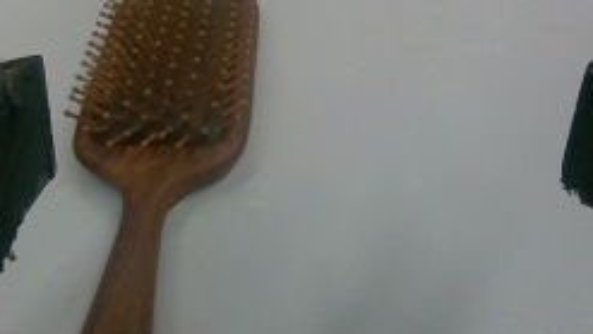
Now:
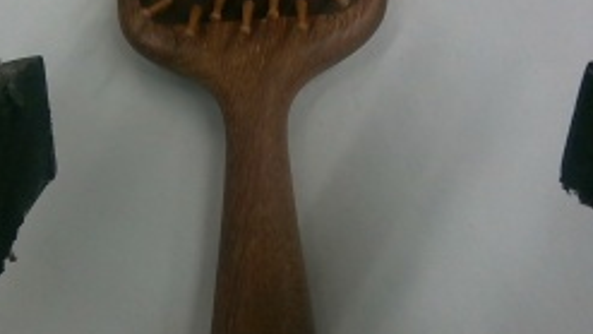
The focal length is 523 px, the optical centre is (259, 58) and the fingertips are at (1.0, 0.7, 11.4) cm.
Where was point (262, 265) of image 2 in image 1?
[122, 298]
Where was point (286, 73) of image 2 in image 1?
[170, 181]
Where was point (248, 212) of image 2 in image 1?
[121, 265]
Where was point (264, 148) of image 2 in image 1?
[143, 224]
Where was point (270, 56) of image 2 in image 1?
[161, 168]
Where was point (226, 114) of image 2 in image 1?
[125, 202]
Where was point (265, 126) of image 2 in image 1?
[147, 210]
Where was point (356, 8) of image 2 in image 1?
[223, 145]
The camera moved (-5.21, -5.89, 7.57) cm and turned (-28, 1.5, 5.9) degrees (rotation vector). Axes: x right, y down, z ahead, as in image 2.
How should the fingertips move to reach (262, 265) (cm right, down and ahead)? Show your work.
In image 1: (122, 298)
Lens distortion: small
Corrected for the turn = (122, 298) rotated by (28, -1.5, -5.9) degrees = (131, 40)
Disparity in y = 40 - 265 = -225 px
Pixels from centre = 40 - 58 = -18 px
Depth = (focal length * move down - pixels from centre * move ahead) / disparity = (523 * (-5.89) - (-18) * 7.57) / (-225) = (-3080.47 - (-136.26)) / (-225) = -2944.21 / (-225) = 13.1 cm
Right of the camera = (x - centre x) * depth / focal length = (262 - 259) * 13.1 / 523 = 0.1 cm
Down from the camera = (y - centre y) * depth / focal length = (265 - 58) * 13.1 / 523 = 5.2 cm
From the fingertips = (right, down, depth) - fingertips = (0.1, 5.2, 13.1) - (1.0, 0.7, 11.4) = (-0.9, 4.5, 1.7) cm
Between the fingers? no
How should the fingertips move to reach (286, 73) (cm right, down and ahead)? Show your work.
In image 1: (170, 181)
Lens distortion: small
Corrected for the turn = (170, 181) rotated by (28, -1.5, -5.9) degrees = (155, -70)
Disparity in y = -70 - 73 = -143 px
Pixels from centre = -70 - 58 = -128 px
Depth = (focal length * move down - pixels from centre * move ahead) / disparity = (523 * (-5.89) - (-128) * 7.57) / (-143) = (-3080.47 - (-968.96)) / (-143) = -2111.51 / (-143) = 14.8 cm
Right of the camera = (x - centre x) * depth / focal length = (286 - 259) * 14.8 / 523 = 0.8 cm
Down from the camera = (y - centre y) * depth / focal length = (73 - 58) * 14.8 / 523 = 0.4 cm
From the fingertips = (right, down, depth) - fingertips = (0.8, 0.4, 14.8) - (1.0, 0.7, 11.4) = (-0.2, -0.3, 3.4) cm
Between the fingers? no
